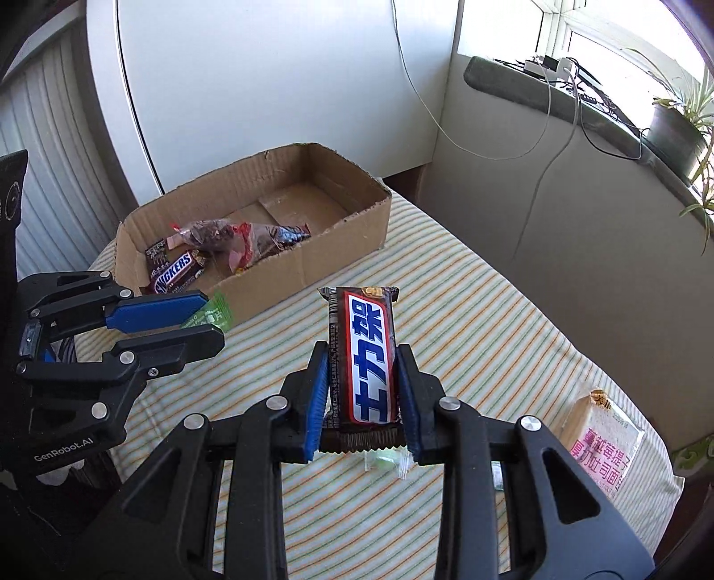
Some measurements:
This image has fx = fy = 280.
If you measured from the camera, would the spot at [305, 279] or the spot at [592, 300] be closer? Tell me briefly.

The spot at [305, 279] sits closer.

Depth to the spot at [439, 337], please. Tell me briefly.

It's roughly 8.9 inches from the lens.

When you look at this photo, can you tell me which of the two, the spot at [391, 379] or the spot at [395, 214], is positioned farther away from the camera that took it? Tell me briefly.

The spot at [395, 214] is farther.

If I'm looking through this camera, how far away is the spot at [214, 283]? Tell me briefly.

Around 9.6 inches.

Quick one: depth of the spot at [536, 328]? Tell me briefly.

I'd say 9.0 inches.

